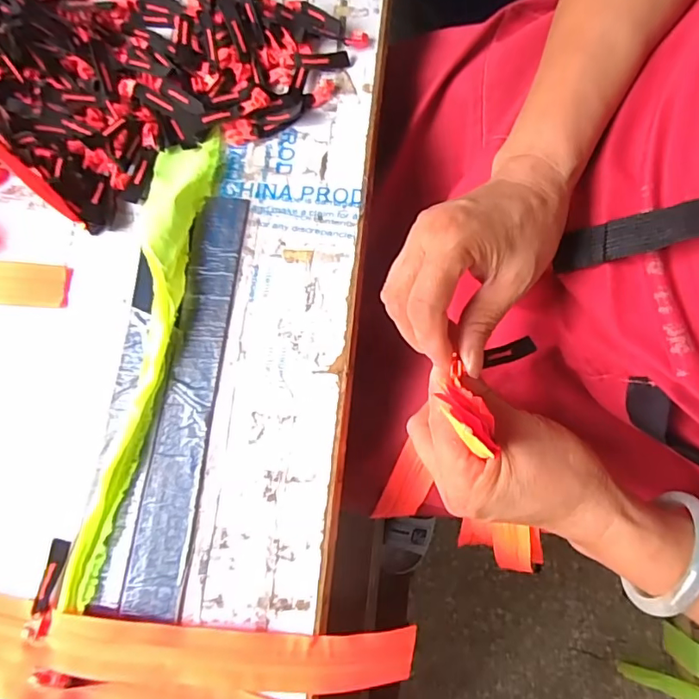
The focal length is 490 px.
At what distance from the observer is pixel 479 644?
96.7 cm

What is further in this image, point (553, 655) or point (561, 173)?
point (553, 655)

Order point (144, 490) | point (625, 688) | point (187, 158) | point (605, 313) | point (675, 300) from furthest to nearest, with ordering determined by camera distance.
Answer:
point (625, 688), point (187, 158), point (144, 490), point (605, 313), point (675, 300)

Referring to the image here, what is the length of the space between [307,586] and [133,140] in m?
0.359

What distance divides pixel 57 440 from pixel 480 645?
906 mm

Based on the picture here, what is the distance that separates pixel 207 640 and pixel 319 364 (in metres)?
0.187

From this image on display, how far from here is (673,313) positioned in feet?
0.800

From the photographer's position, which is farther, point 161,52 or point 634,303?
point 161,52

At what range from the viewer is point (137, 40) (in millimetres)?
426

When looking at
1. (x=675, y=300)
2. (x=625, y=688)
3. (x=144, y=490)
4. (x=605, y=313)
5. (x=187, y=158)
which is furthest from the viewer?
(x=625, y=688)

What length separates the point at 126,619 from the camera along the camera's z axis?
348 millimetres

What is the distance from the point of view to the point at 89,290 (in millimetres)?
404

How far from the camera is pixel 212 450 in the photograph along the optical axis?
0.365 meters

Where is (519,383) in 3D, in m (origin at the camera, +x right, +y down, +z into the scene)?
(0.129, 0.024, 0.351)

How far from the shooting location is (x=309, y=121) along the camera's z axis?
398 millimetres

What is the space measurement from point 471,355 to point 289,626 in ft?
0.704

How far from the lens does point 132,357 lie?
38.5cm

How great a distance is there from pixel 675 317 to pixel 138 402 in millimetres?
344

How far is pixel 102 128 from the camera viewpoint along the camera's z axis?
41.7 centimetres

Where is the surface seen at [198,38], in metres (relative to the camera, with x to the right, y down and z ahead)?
(-0.115, -0.251, 0.410)

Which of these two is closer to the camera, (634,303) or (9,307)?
(634,303)

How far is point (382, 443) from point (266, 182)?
0.739ft

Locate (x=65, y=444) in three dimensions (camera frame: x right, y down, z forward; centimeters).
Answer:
(-19.4, 6.5, 38.8)
